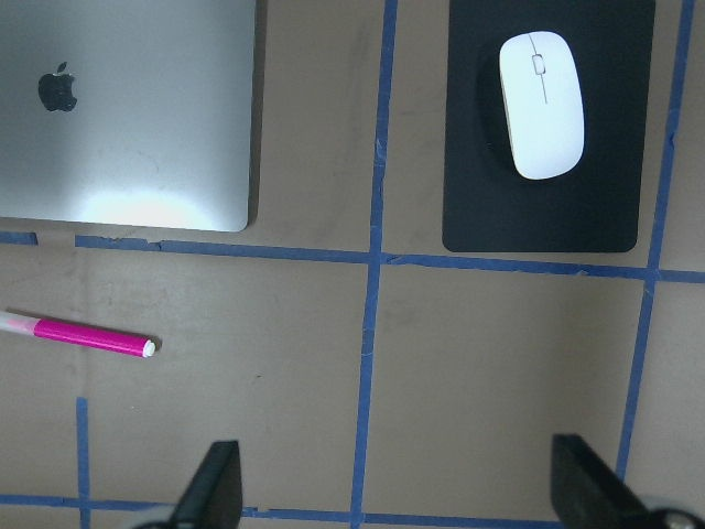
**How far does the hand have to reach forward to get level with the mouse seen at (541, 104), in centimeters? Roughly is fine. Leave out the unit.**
25

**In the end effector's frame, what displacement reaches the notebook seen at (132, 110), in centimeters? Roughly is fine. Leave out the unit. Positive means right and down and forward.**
[-19, -15, +26]

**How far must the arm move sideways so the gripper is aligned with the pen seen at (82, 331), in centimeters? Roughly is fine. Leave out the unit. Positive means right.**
-24

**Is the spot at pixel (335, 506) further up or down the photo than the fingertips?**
down

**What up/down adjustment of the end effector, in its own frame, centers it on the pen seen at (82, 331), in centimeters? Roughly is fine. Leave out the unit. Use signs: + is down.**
+3

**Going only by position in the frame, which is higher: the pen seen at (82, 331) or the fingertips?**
the pen seen at (82, 331)

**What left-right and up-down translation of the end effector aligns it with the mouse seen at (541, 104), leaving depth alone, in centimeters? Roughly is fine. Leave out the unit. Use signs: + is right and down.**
[+13, -15]

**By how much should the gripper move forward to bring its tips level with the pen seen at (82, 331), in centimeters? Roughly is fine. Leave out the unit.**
27

